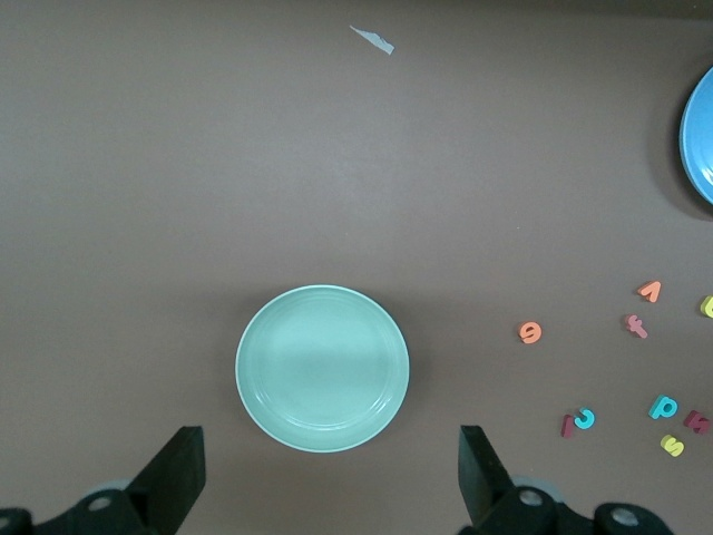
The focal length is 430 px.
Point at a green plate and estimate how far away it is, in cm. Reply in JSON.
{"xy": [323, 357], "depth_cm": 51.4}
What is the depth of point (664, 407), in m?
0.54
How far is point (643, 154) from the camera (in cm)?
49.9
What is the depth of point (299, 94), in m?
0.48
